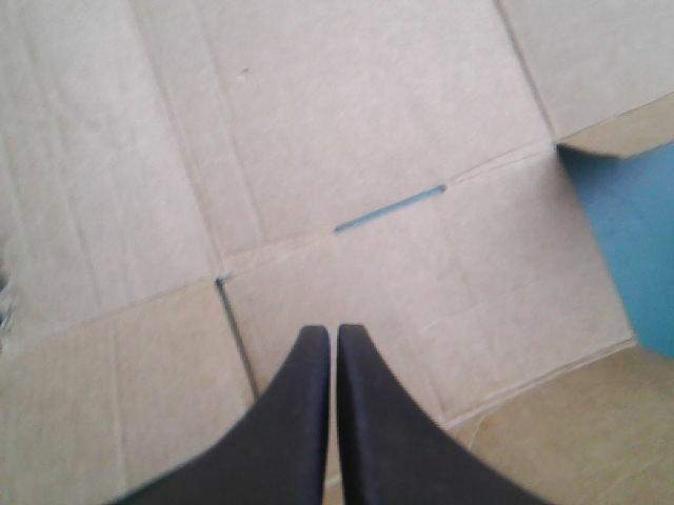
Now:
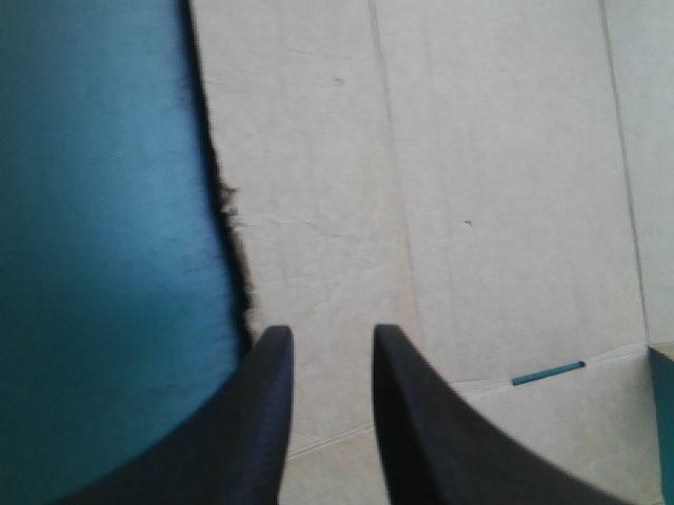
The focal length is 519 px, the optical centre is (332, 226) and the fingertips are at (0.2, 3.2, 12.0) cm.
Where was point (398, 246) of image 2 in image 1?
[158, 120]
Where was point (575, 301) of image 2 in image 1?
[415, 118]
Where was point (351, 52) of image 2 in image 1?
out of view
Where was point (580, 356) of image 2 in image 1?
[437, 180]
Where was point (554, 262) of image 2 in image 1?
[373, 81]
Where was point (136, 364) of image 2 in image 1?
out of view
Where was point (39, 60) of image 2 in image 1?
out of view
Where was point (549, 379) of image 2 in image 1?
[390, 216]
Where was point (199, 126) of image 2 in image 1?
out of view
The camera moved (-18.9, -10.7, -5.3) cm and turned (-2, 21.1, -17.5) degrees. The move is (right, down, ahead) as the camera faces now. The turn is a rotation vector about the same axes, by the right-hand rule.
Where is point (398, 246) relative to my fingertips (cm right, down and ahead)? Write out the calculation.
Match in image 1: (158, 120)
Lens distortion: small
With the camera's turn undone = (158, 120) rotated by (2, -21.1, 17.5) degrees = (-40, -15)
Parallax in x = -40 - 398 = -438 px
Pixels from centre = -40 - 332 = -372 px
Depth = (focal length * move right - pixels from centre * move ahead) / parallax = (519 * (-18.9) - (-372) * (-5.3)) / (-438) = (-9809.1 - 1971.6) / (-438) = -11780.7 / (-438) = 26.9 cm
Right of the camera = (x - centre x) * depth / focal length = (398 - 332) * 26.9 / 519 = 3.4 cm
Down from the camera = (y - centre y) * depth / focal length = (246 - 226) * 26.9 / 519 = 1.0 cm
From the fingertips = (right, down, depth) - fingertips = (3.4, 1.0, 26.9) - (0.2, 3.2, 12.0) = (3.2, -2.2, 14.9) cm
Between the fingers? no
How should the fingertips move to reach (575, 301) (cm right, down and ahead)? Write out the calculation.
Match in image 1: (415, 118)
Lens distortion: small
With the camera's turn undone = (415, 118) rotated by (2, -21.1, 17.5) degrees = (257, 100)
Parallax in x = 257 - 575 = -318 px
Pixels from centre = 257 - 332 = -75 px
Depth = (focal length * move right - pixels from centre * move ahead) / parallax = (519 * (-18.9) - (-75) * (-5.3)) / (-318) = (-9809.1 - 397.5) / (-318) = -10206.6 / (-318) = 32.1 cm
Right of the camera ~ 14.8 cm
Down from the camera ~ 4.6 cm
From the fingertips = (right, down, depth) - fingertips = (14.8, 4.6, 32.1) - (0.2, 3.2, 12.0) = (14.6, 1.4, 20.1) cm
Between the fingers? no
